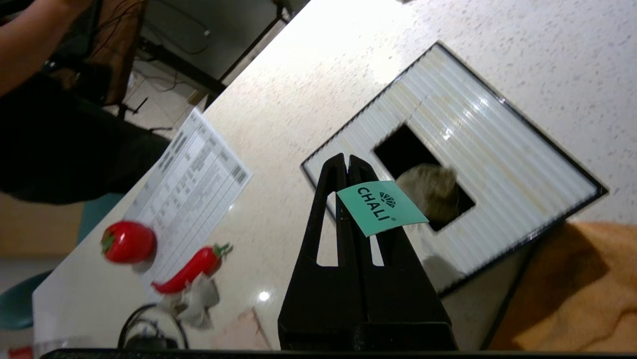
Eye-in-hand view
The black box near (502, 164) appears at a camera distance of 7.2 in.
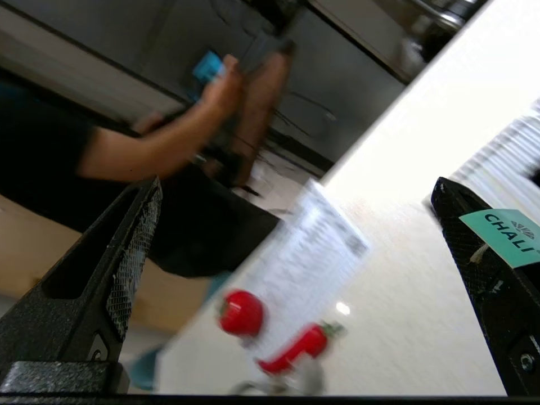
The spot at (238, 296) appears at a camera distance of 23.8 in.
